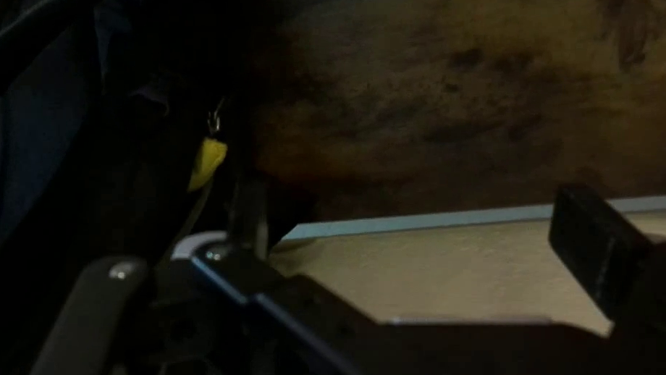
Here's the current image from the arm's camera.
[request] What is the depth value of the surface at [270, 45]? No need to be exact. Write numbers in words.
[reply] Forty-one centimetres.
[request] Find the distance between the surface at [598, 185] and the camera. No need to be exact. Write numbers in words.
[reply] Thirty-nine centimetres.
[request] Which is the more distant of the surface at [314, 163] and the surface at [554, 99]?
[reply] The surface at [314, 163].
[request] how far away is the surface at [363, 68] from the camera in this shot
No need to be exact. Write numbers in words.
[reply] Forty centimetres.
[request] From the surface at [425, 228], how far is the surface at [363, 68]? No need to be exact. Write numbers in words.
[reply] Fourteen centimetres.
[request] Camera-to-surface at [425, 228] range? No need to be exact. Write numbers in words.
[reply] Forty-three centimetres.
